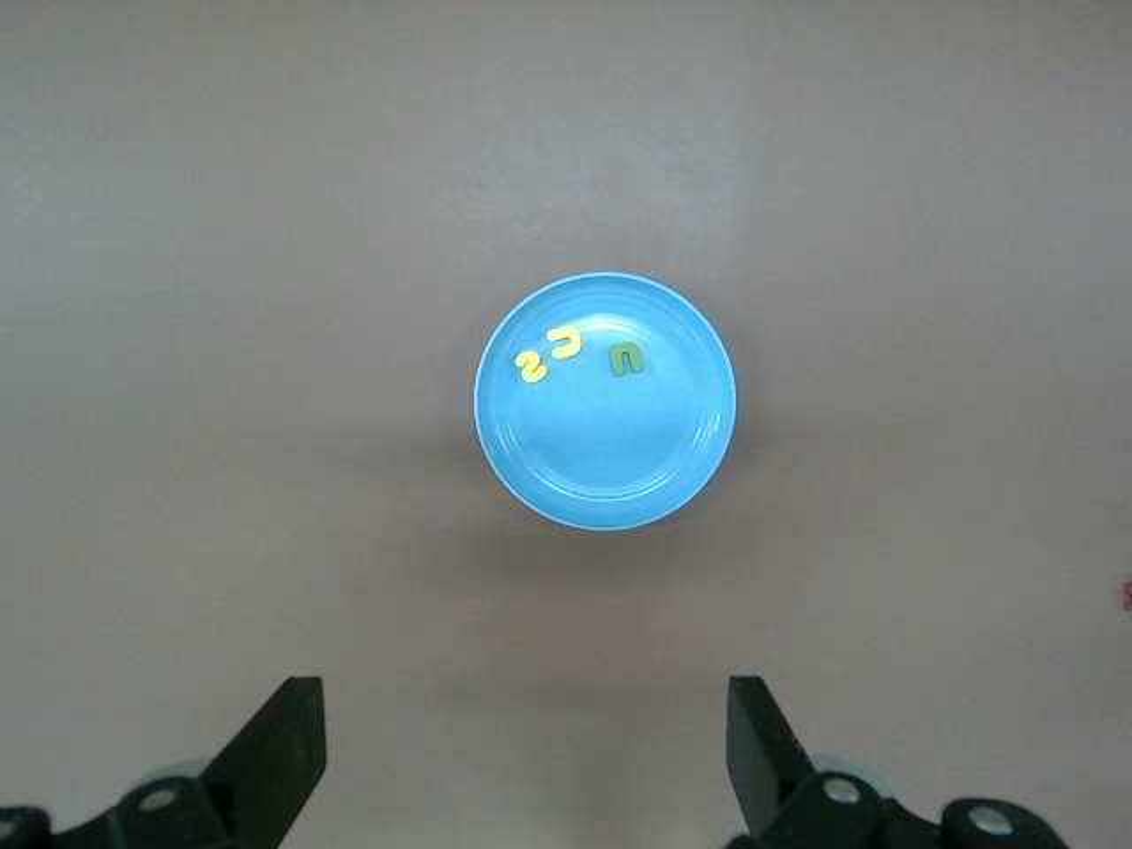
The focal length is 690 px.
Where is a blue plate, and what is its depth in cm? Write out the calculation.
Location: (604, 379)
Endpoints: (474, 401), (734, 401)
Span in pixels = 734 - 474 = 260 px
Physical span ≈ 19.6 cm
Depth = focal length · physical span / span in pixels = 690 · 19.6 / 260 = 52.0 cm
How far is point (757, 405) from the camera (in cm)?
53.9
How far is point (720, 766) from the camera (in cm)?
59.8
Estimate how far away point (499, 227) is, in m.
0.519
